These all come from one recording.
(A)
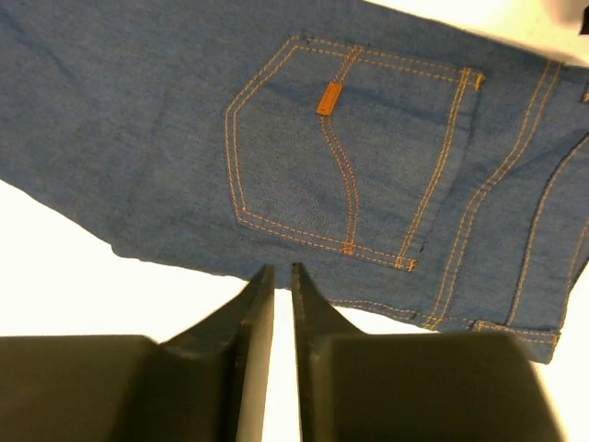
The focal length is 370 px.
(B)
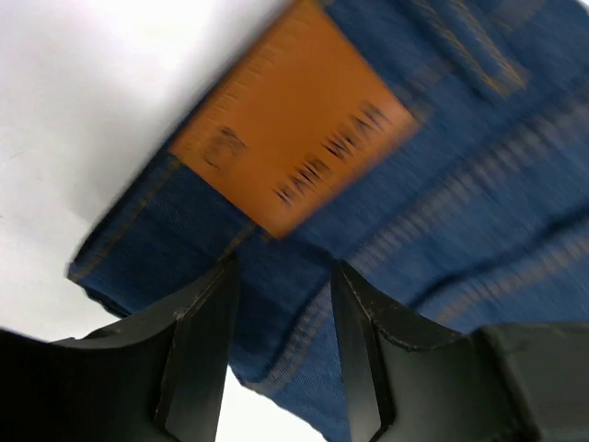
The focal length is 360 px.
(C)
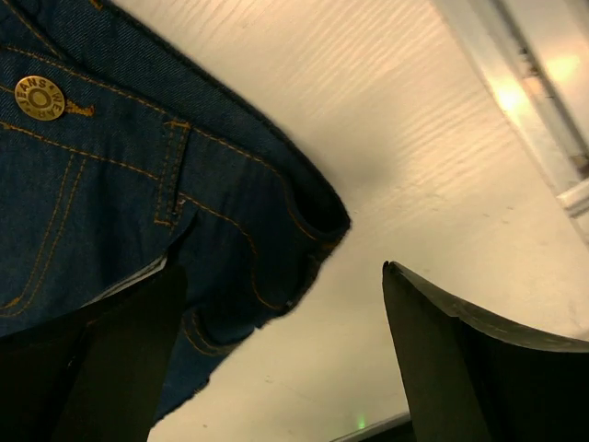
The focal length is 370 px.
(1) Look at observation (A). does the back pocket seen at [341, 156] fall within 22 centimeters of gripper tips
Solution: Yep.
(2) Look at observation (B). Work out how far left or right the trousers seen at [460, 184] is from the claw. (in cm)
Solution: Probably 8 centimeters to the right.
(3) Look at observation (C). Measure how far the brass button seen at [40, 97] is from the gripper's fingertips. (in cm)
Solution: Close to 14 centimeters.
